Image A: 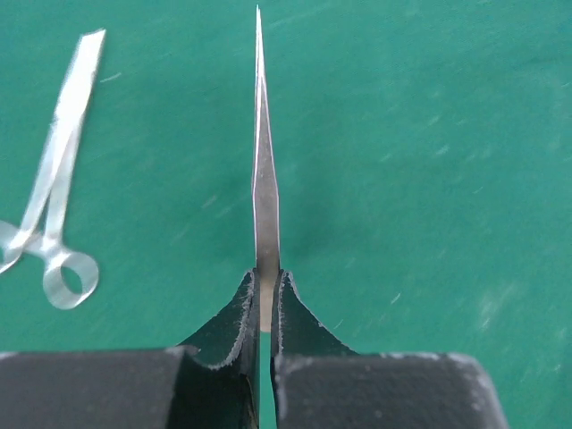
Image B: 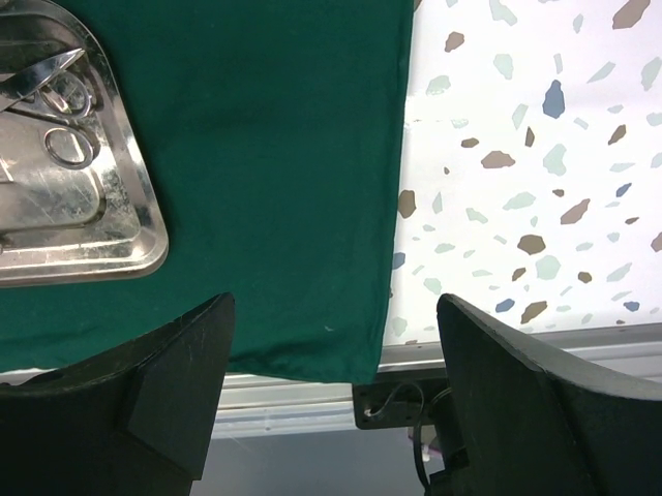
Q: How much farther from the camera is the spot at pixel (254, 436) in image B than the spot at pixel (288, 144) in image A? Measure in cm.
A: 23 cm.
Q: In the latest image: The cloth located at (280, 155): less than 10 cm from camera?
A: No.
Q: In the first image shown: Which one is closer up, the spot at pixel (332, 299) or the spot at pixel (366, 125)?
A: The spot at pixel (366, 125).
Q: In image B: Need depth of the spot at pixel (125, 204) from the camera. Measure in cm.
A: 26 cm.
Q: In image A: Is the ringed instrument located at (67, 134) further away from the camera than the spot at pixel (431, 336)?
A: No.
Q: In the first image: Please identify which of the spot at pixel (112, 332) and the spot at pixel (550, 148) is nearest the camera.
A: The spot at pixel (550, 148).
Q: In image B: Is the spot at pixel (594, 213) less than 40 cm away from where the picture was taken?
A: Yes.
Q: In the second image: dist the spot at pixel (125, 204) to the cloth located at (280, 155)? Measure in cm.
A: 11 cm.
